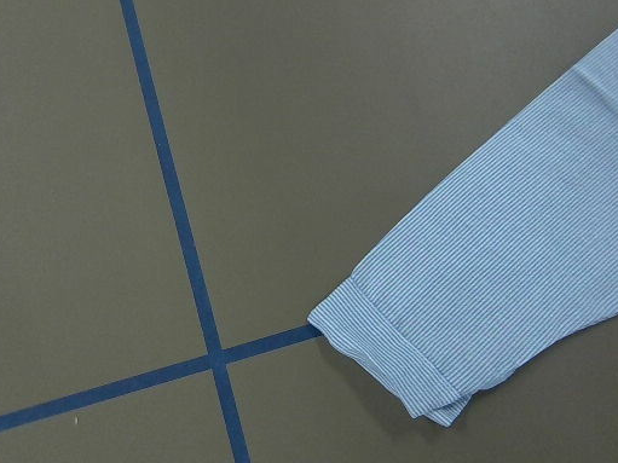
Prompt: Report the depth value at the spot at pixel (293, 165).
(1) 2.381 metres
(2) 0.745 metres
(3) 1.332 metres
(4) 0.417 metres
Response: 4

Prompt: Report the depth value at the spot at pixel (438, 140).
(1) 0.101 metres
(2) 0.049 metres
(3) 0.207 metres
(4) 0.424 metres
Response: 4

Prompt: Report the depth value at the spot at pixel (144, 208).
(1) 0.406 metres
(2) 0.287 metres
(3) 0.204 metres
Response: 1

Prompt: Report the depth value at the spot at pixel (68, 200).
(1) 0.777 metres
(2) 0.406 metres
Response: 2

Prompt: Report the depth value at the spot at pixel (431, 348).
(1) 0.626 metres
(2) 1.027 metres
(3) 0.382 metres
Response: 3

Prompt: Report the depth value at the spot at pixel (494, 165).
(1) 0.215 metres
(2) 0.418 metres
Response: 2

